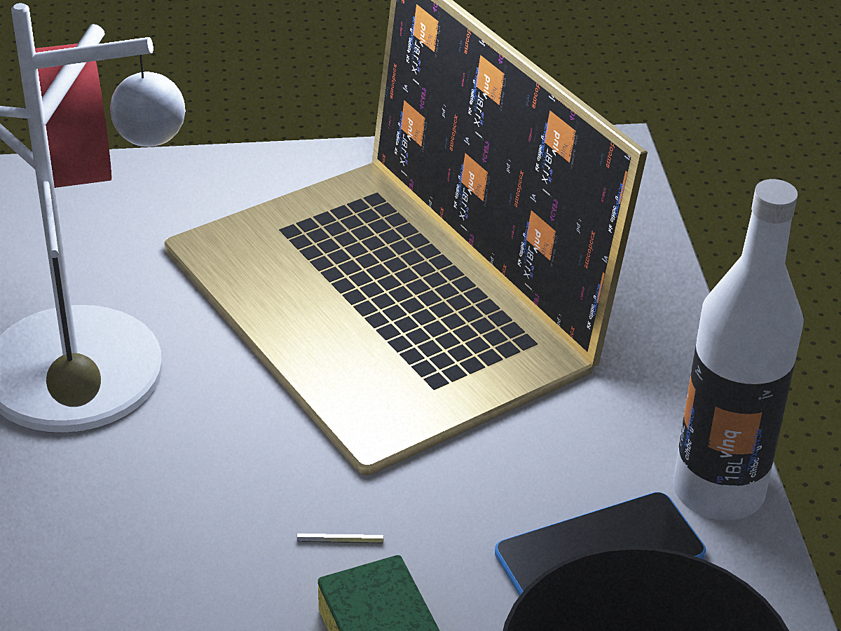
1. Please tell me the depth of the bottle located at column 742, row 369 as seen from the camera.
1.30 m.
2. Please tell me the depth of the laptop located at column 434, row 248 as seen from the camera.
1.64 m.
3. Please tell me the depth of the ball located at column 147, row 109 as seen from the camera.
1.31 m.
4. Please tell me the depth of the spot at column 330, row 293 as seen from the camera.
1.59 m.
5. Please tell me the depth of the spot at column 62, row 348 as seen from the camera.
1.50 m.
